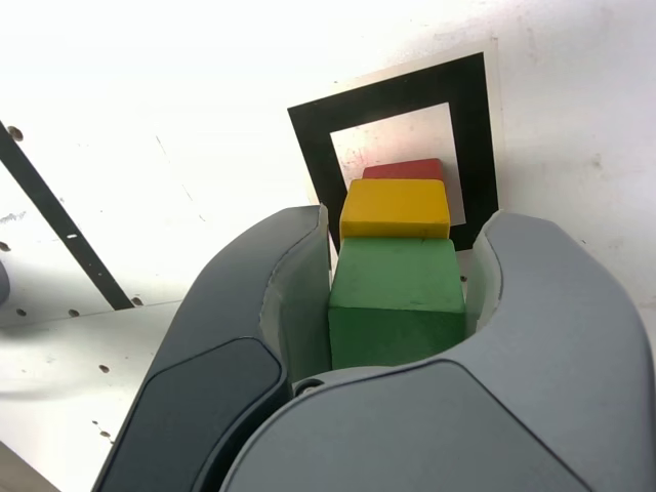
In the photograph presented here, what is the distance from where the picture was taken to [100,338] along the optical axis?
33.4 cm

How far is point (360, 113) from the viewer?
0.668ft

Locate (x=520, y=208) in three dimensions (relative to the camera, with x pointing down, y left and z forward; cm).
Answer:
(-2.1, -10.7, 21.8)

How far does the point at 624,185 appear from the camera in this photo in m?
0.203

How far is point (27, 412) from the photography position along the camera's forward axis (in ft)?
1.384

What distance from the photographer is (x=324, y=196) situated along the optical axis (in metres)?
0.232

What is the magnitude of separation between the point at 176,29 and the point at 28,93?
101mm

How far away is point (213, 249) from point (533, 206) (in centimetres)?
19.5

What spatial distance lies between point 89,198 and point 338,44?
0.606 ft

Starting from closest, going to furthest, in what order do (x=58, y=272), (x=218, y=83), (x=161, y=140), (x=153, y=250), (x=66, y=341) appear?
(x=218, y=83)
(x=161, y=140)
(x=153, y=250)
(x=58, y=272)
(x=66, y=341)

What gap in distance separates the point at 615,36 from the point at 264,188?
0.181 meters

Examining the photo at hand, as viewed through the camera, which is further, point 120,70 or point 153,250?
point 153,250

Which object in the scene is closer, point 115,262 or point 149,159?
point 149,159

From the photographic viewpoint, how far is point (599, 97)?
0.184 metres

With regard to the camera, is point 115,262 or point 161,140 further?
point 115,262

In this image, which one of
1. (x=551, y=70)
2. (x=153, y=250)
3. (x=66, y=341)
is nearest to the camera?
(x=551, y=70)

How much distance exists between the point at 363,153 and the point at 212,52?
91 mm

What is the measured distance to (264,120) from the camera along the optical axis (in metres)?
0.213

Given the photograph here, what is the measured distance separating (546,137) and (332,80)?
110 mm

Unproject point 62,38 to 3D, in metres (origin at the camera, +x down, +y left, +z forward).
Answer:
(-0.107, 0.135, 0.204)

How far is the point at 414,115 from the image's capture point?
0.200 m

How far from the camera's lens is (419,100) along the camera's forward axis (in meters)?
0.196

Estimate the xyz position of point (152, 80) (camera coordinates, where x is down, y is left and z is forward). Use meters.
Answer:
(-0.088, 0.091, 0.209)
